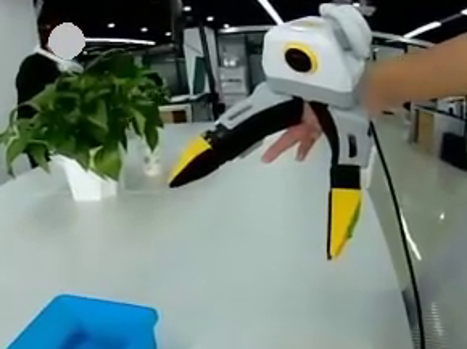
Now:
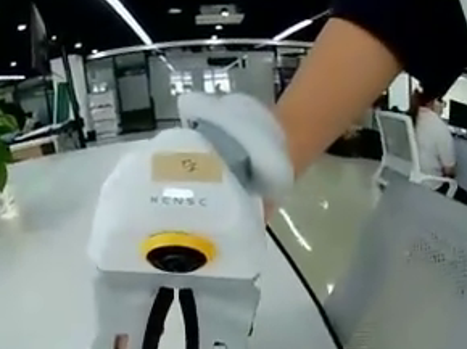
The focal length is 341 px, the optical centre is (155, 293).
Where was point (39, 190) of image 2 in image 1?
[177, 153]
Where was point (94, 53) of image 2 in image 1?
[225, 28]
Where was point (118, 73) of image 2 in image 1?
[249, 49]
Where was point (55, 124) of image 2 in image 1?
[192, 95]
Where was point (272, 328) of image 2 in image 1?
[366, 295]
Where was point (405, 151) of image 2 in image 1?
out of view
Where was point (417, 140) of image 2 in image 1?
out of view
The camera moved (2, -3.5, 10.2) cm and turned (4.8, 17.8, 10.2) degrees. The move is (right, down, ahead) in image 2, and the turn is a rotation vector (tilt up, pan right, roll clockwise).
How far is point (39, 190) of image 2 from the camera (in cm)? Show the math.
Same point in image 1: (177, 153)
Lens distortion: too large to triangulate
Depth ≈ 95.0 cm
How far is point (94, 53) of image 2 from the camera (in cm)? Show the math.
Same point in image 1: (225, 28)
Lens distortion: too large to triangulate
Depth ≈ 479.7 cm
